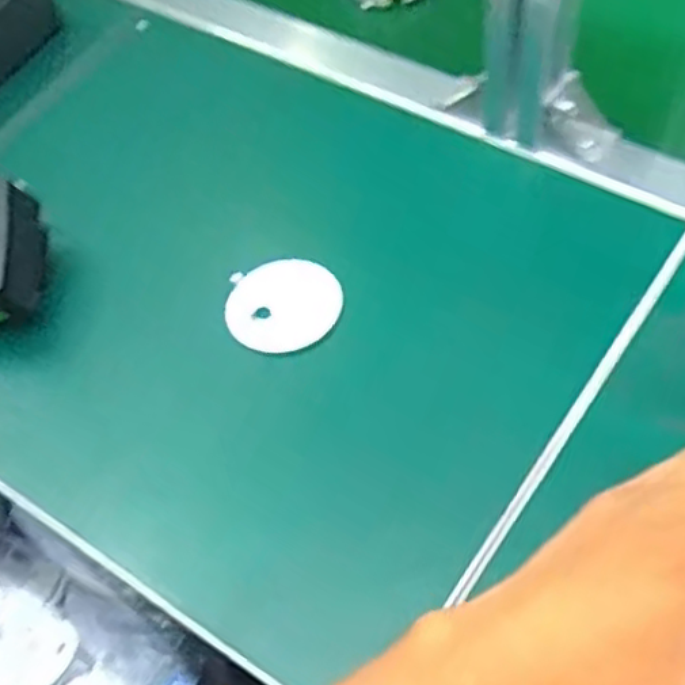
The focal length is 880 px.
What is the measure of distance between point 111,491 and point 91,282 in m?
0.148

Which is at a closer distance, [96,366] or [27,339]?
[27,339]

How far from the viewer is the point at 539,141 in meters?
0.541

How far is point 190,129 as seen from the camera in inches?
25.86

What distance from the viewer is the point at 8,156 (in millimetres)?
607

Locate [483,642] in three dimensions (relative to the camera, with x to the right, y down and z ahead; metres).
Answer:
(0.051, 0.107, 0.312)

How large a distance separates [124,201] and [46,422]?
0.167 meters

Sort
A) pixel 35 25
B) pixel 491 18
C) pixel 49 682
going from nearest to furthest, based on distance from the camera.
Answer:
1. pixel 491 18
2. pixel 35 25
3. pixel 49 682

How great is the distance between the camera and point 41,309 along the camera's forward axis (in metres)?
0.519

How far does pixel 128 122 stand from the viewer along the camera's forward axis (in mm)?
647

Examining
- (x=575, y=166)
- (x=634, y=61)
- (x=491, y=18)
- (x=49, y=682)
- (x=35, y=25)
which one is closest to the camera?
(x=491, y=18)

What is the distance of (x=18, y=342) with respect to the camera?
0.513 metres

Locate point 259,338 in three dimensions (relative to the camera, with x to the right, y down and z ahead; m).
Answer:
(-0.046, -0.002, 0.499)

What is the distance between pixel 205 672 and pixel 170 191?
327 millimetres

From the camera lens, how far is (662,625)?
0.287 meters

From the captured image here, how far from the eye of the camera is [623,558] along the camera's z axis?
1.005 feet

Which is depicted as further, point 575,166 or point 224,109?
point 224,109

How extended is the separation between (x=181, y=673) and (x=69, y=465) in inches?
5.89

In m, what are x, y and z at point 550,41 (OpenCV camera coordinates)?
(0.116, -0.167, 0.494)

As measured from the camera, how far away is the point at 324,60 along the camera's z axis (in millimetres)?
854

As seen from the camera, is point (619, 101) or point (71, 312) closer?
point (71, 312)

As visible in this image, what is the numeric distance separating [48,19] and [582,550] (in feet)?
1.698

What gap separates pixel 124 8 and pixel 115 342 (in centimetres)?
25.1
